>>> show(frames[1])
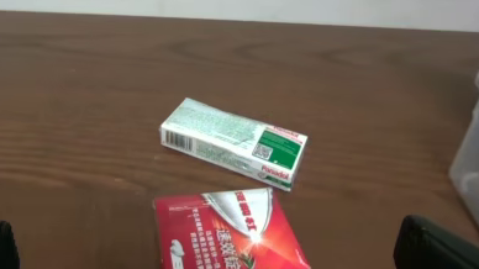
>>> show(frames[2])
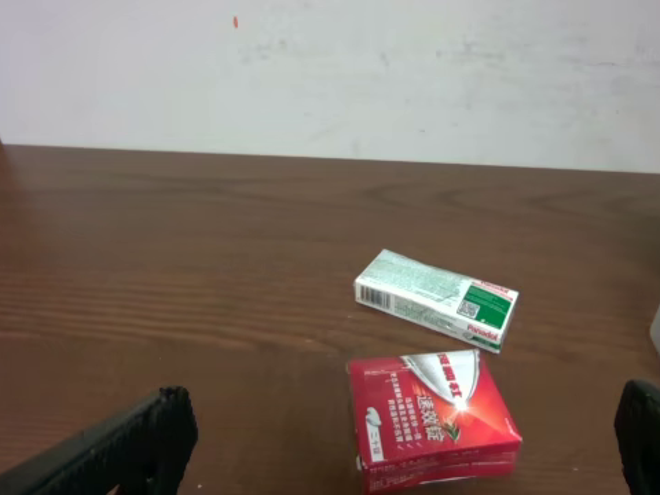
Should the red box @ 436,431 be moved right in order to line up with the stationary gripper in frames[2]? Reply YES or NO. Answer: NO
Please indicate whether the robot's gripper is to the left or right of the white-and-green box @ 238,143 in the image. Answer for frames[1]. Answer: left
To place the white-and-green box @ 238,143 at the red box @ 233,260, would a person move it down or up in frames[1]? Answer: down
